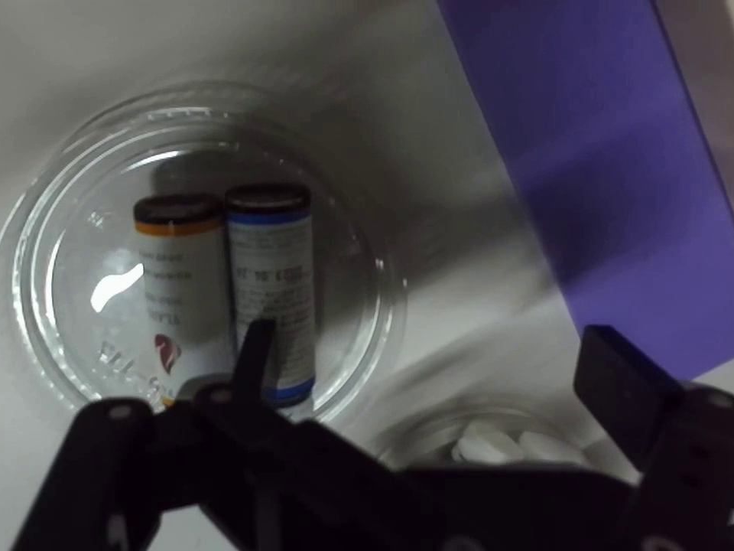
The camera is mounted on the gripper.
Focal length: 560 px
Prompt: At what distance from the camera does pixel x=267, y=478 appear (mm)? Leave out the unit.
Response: 92

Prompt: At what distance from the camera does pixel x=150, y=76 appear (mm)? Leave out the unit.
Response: 152

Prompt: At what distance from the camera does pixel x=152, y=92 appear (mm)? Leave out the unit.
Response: 153

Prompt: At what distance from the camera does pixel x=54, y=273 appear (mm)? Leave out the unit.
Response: 164

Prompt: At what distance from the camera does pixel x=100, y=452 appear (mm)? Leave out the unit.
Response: 92

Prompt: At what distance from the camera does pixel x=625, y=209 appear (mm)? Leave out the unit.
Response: 194

